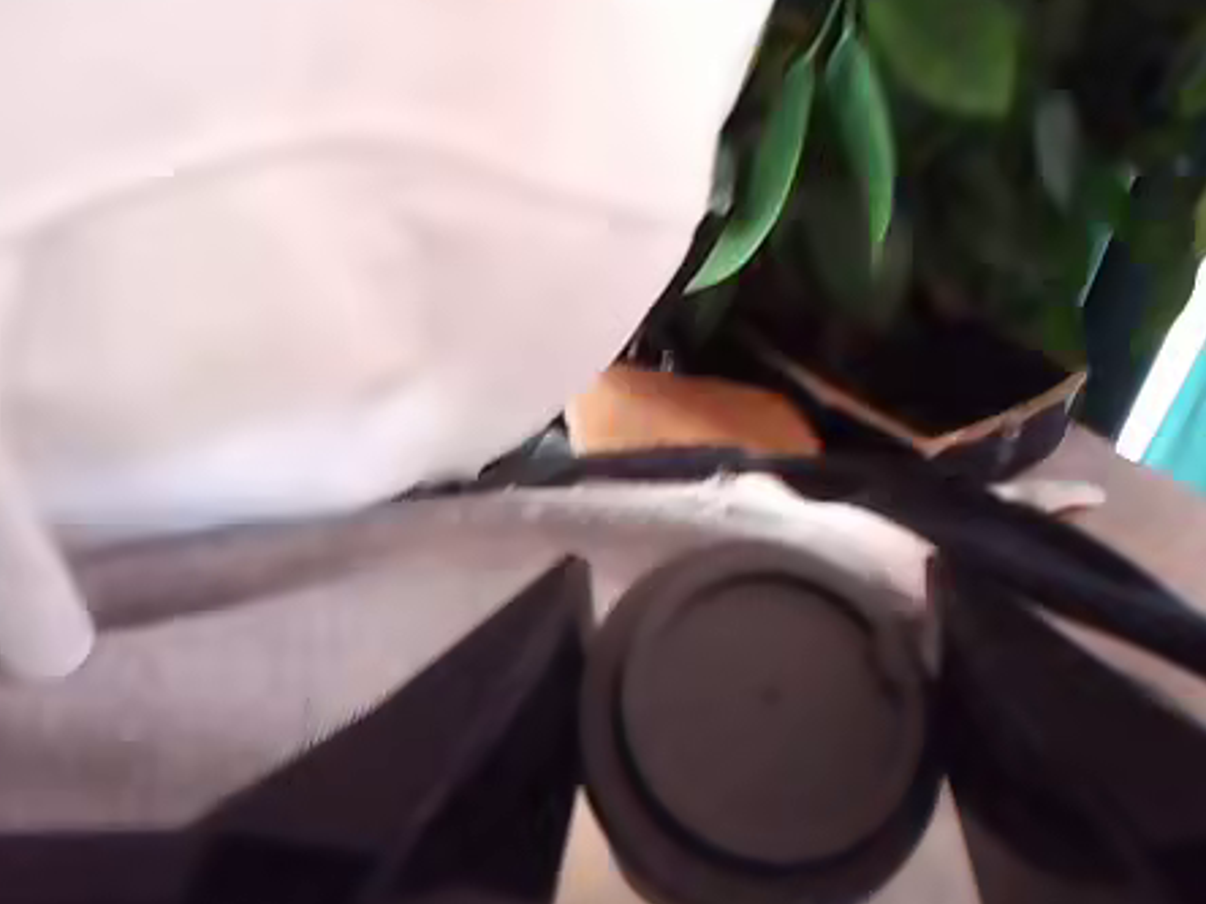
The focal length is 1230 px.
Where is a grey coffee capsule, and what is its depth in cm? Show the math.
Pixel: (764, 723)
Opposite edges: (581, 753), (933, 720)
Size in the image = sqrt((933 - 581)^2 + (753 - 720)^2) = 354 px
Actual size ≈ 3.2 cm
Distance = focal length * actual size / size in the image = 1230 * 3.2 / 354 = 11.1 cm
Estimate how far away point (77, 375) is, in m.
0.246
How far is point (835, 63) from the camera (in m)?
0.371
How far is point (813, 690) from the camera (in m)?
0.112
